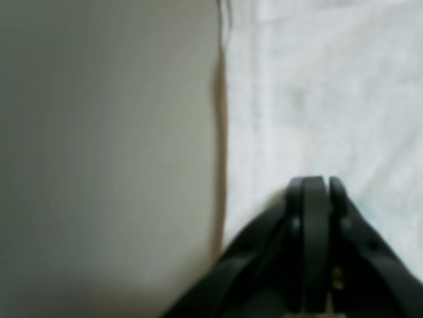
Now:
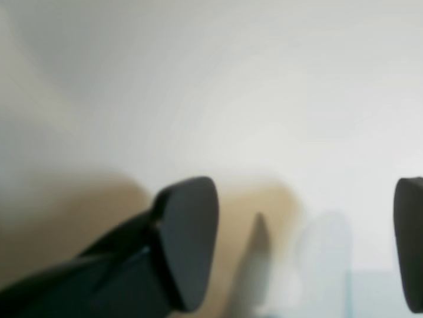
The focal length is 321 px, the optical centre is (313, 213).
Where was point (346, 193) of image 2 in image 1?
out of view
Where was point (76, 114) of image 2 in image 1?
out of view
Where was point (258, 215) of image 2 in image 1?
out of view
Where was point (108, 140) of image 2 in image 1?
out of view
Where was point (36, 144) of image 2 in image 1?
out of view
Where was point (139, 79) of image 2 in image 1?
out of view
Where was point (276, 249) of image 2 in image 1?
out of view
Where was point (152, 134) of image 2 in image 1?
out of view
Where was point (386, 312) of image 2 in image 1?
out of view
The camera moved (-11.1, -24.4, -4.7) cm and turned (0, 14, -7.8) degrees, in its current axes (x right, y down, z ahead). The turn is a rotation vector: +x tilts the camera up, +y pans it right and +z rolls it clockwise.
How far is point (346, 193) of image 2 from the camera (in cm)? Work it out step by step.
In image 1: out of view, so can't triangulate
Depth by eye ≈ 18.0 cm
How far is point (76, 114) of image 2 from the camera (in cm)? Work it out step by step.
In image 1: out of view, so can't triangulate
Depth by eye ≈ 18.5 cm
